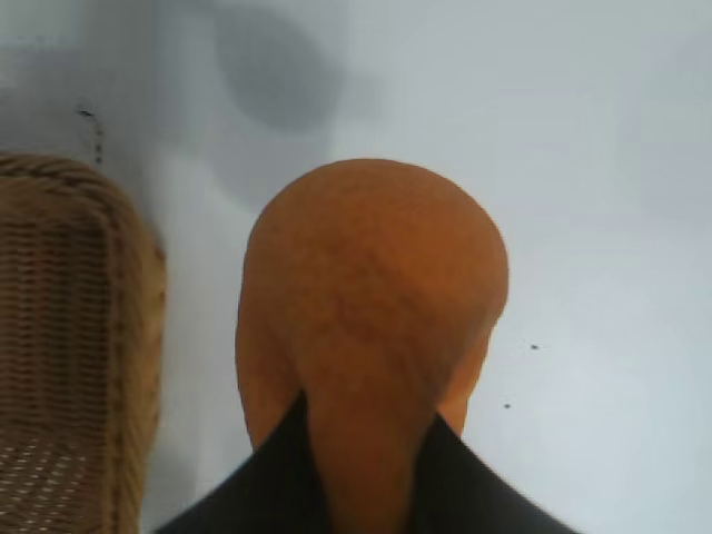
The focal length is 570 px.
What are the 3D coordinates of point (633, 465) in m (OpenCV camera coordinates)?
(0.150, 0.115, 0.315)

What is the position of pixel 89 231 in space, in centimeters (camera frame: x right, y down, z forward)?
(-14.6, -1.2, 31.1)

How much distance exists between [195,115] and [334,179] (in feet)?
0.702

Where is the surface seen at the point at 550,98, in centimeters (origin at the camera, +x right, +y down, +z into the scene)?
(9.9, -8.1, 29.9)

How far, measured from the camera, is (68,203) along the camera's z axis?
270 millimetres

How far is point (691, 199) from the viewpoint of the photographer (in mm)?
298

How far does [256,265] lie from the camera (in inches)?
5.19

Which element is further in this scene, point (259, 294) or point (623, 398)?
point (623, 398)

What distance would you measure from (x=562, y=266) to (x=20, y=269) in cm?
30.0

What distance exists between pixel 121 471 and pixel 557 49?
295 millimetres

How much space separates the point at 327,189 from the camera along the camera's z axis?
5.03 inches

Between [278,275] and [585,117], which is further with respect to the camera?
[585,117]

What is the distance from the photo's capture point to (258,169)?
317 millimetres

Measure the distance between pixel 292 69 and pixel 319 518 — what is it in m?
0.278

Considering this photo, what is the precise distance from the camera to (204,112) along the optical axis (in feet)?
1.038

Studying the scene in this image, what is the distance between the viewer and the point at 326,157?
0.313m

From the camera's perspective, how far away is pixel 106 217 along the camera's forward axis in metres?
0.250

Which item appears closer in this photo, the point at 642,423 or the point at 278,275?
the point at 278,275

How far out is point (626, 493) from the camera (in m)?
0.317

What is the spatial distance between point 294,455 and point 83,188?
21.0cm
